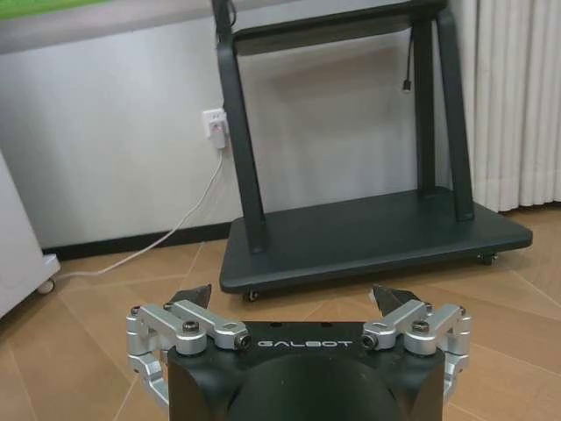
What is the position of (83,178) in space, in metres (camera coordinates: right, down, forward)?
(-0.653, -0.118, 1.155)

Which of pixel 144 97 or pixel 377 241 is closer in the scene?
pixel 377 241

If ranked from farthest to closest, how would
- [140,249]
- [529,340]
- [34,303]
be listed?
[140,249] → [34,303] → [529,340]

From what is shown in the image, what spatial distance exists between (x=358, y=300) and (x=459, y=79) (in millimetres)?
569

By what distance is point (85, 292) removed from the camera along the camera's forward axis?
3.256 ft

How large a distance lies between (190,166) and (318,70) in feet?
1.669

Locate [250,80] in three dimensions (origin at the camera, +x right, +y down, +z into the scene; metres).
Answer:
(-0.080, -0.409, 1.050)

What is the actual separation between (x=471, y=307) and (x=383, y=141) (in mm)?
606

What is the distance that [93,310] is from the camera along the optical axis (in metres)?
0.883

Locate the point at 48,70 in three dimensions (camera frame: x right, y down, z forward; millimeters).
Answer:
(-700, -439, 1045)

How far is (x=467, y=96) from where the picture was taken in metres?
0.926

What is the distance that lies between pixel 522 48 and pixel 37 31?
1362 millimetres

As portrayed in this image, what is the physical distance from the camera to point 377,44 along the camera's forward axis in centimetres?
101.9

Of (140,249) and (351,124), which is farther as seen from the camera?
(140,249)

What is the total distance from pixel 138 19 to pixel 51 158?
533 mm

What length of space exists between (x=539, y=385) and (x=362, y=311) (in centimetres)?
30.1

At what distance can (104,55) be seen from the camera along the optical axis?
1031 millimetres

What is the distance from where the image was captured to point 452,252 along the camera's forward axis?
0.733m

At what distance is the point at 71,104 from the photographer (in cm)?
107.8

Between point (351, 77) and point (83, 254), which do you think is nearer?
point (351, 77)

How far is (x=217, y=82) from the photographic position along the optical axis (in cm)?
104.8

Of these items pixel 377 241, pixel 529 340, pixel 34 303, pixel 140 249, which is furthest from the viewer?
pixel 140 249

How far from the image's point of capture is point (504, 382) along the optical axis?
1.663ft
